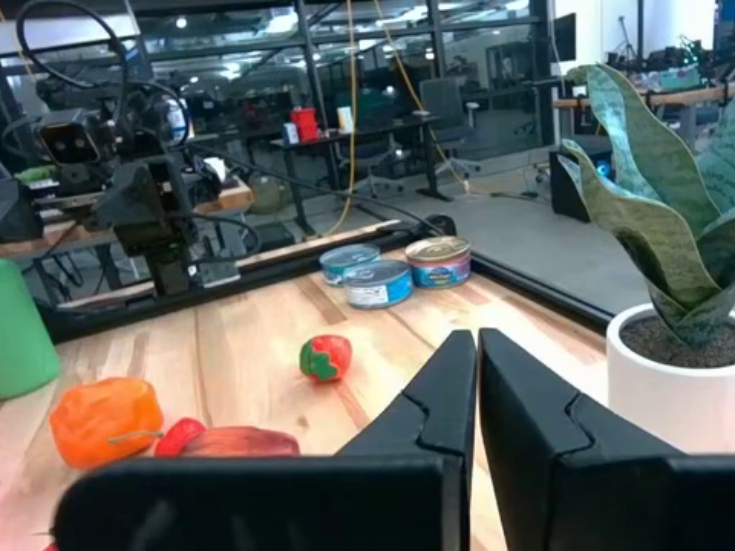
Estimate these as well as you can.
Turn the image upside down: which of the orange pepper @ 107,418 or the potted plant would now appear lower? the potted plant
Which way, leftward or rightward in the camera's view, must the orange pepper @ 107,418 be slid to knock into the potted plant? rightward
Suppose I flip the picture like a mirror. Where does the potted plant land relative to the orange pepper @ 107,418: right or left? left
